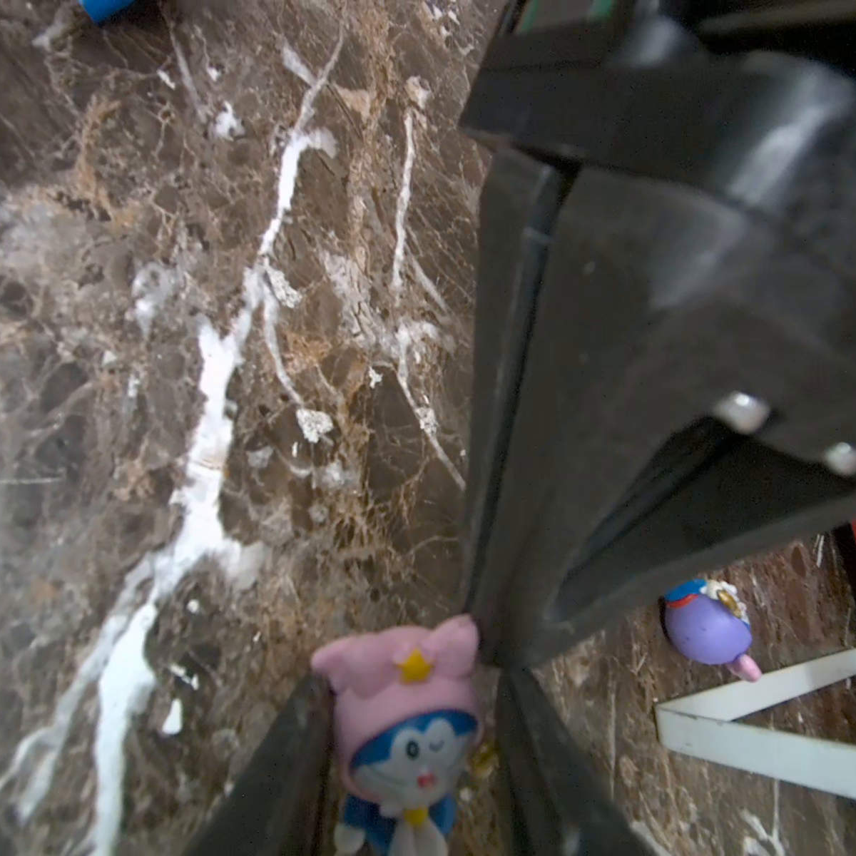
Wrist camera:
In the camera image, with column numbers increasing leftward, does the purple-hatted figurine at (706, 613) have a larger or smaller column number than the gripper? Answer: Smaller
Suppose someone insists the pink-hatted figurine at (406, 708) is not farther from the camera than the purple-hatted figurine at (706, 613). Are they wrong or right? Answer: Right
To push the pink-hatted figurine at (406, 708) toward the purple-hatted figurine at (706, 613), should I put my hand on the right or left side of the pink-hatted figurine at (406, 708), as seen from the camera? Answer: Left
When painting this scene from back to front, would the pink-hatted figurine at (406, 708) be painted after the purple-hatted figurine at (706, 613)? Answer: Yes
